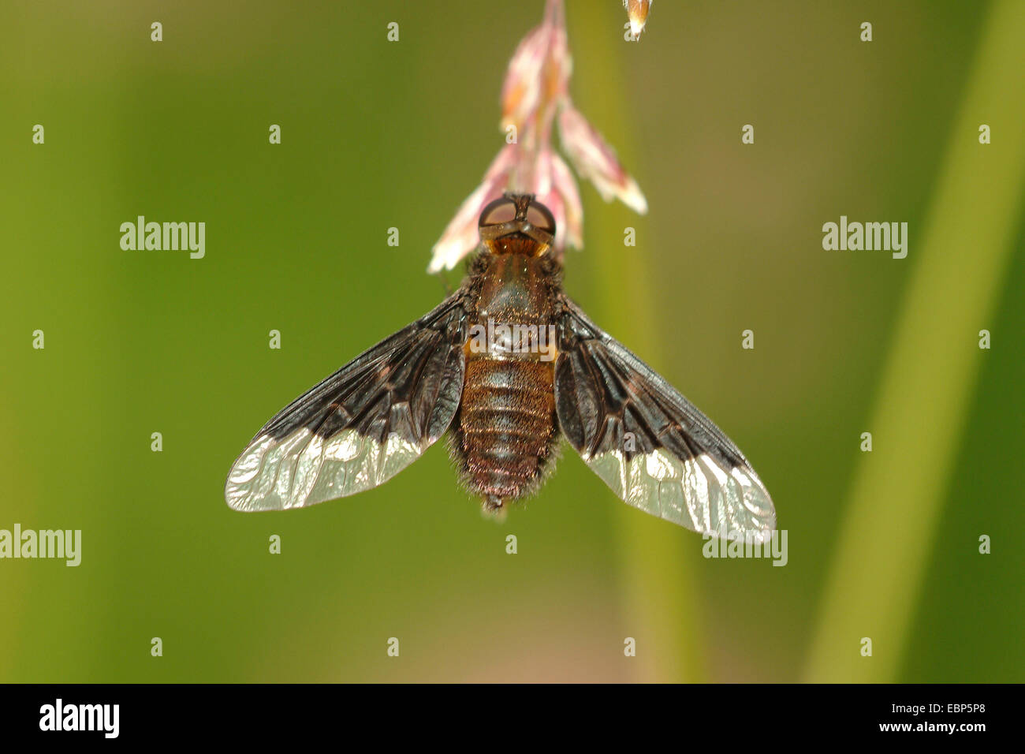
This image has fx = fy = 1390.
I'd like the distance from the camera to the bee fly.
Answer:
It's 44 mm away.
